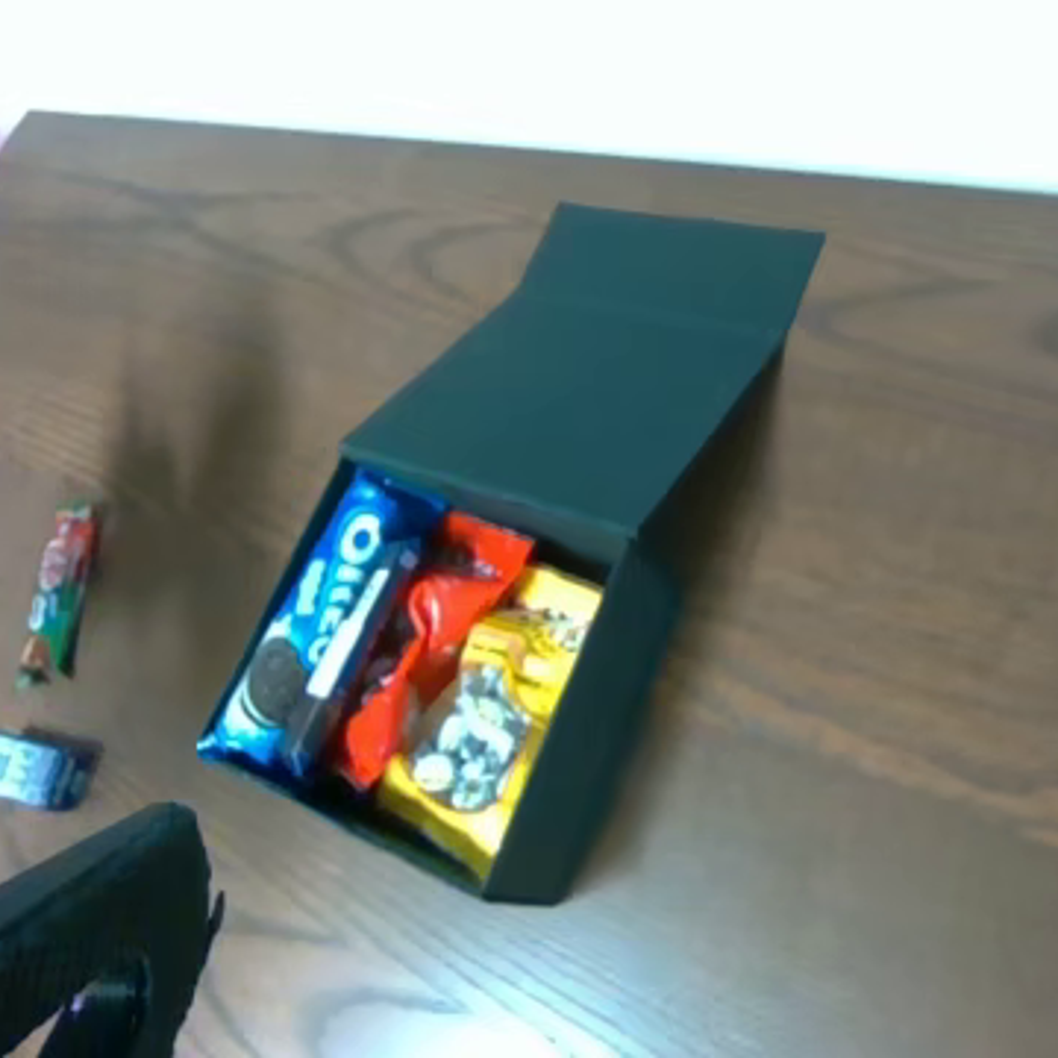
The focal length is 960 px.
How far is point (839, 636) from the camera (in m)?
0.49
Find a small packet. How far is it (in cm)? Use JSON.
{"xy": [271, 730], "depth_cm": 48.9}
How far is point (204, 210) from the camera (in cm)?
82.3
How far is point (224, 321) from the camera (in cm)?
75.5
